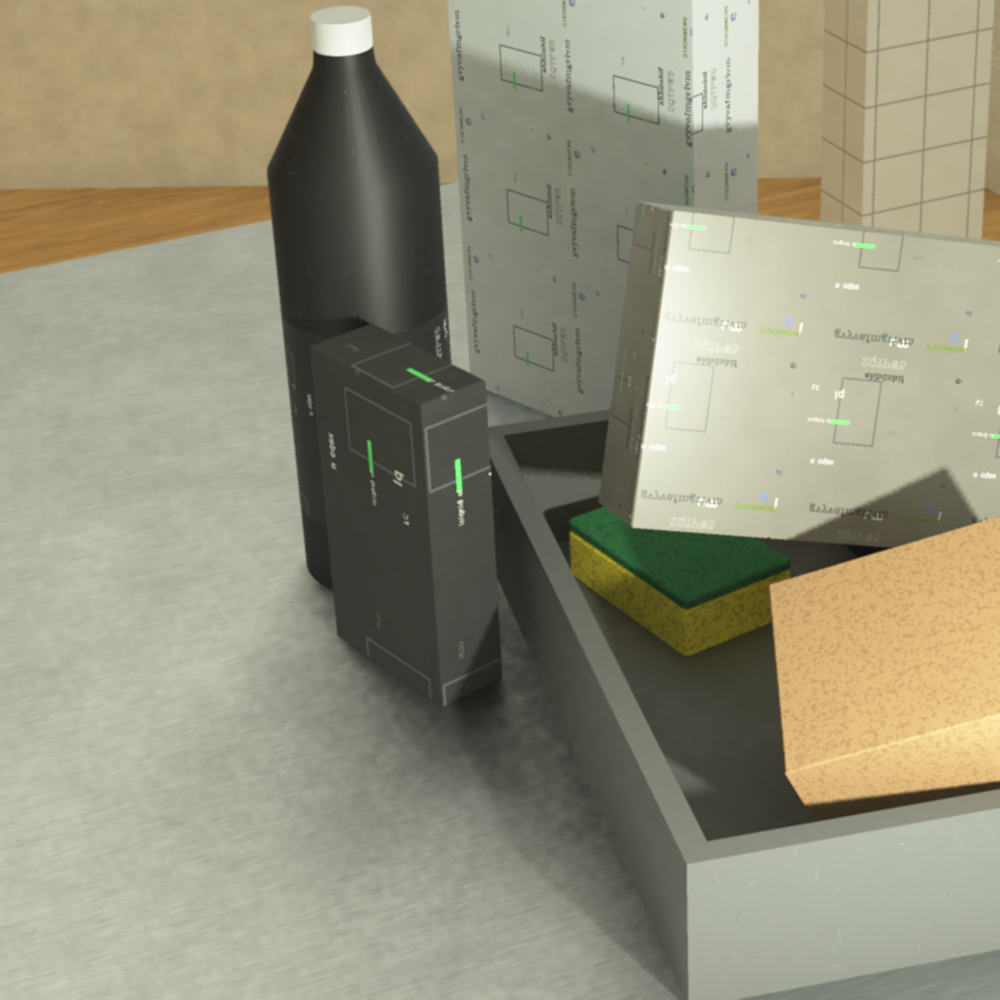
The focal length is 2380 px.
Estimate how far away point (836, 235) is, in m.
1.114
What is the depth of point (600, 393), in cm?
143.2
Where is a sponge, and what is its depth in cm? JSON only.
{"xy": [677, 578], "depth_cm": 122.3}
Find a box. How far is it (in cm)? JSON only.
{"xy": [409, 510], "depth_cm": 115.6}
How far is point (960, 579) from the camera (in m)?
1.038
